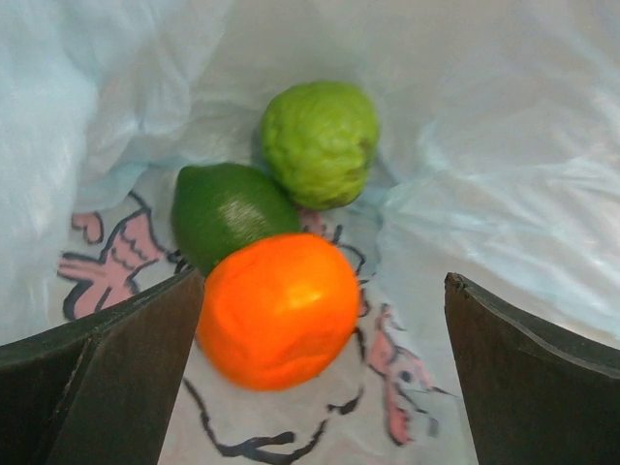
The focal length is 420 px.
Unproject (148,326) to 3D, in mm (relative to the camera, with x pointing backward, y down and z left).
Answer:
(-113, 25, 42)

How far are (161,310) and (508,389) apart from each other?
0.300 feet

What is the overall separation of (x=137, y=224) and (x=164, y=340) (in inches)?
6.32

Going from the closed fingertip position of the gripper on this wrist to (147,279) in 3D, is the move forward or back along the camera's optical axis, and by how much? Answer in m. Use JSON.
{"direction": "forward", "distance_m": 0.115}

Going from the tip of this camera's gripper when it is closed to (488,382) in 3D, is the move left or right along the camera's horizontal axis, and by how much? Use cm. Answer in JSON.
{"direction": "right", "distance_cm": 4.1}

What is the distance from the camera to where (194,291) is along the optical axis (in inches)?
5.78

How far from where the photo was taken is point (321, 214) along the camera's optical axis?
0.959 ft

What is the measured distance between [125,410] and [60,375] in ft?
0.09

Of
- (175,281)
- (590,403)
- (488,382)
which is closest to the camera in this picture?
(590,403)

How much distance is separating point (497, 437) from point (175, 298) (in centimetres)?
9.6

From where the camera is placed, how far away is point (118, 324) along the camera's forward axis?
3.88 inches

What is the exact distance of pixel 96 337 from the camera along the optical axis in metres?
0.09

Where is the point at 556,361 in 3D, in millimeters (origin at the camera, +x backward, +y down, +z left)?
(-72, 23, -44)

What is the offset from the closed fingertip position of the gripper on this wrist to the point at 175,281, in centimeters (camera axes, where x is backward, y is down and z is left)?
(1.4, -0.3, 4.6)

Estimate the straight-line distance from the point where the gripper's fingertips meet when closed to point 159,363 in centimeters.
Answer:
5.7

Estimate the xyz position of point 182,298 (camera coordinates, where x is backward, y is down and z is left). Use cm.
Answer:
(-13.5, 2.1, 4.0)

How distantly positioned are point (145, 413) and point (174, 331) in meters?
0.03

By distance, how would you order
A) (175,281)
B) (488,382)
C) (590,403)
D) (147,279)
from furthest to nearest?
(147,279) > (175,281) > (488,382) > (590,403)

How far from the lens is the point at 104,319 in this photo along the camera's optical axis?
10.2 cm

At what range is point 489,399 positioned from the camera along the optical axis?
0.10 m

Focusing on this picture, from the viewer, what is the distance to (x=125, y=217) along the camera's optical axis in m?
0.26

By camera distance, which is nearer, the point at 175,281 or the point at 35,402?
the point at 35,402

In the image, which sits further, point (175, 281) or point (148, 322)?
point (175, 281)

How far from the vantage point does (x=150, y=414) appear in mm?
115

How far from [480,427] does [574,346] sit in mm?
41

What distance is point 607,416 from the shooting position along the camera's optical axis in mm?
57

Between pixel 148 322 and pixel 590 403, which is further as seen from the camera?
pixel 148 322
